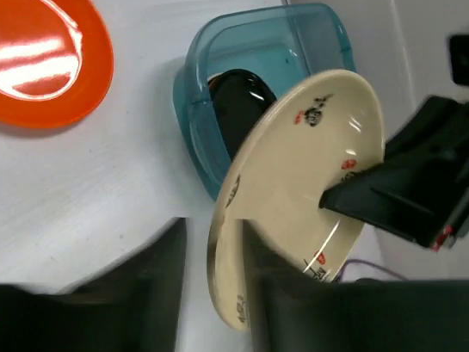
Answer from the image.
Q: Would the cream plate near 321,135 get closer to the centre if the camera's view shifted left?
A: No.
Q: Of right or left, which half of the picture contains the part of the cream plate near 321,135?
A: Right.
Q: Using clock directions with 12 straight ahead, is the orange plate near 30,58 nearer 9 o'clock or 3 o'clock for someone behind the camera facing the same way?
A: 9 o'clock.
